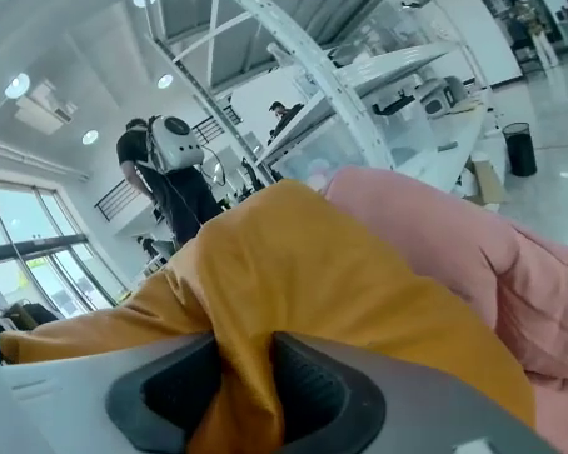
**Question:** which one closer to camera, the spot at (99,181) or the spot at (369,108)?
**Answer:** the spot at (369,108)

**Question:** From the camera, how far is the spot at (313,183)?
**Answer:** 830 millimeters

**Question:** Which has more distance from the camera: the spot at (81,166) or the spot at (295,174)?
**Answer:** the spot at (81,166)

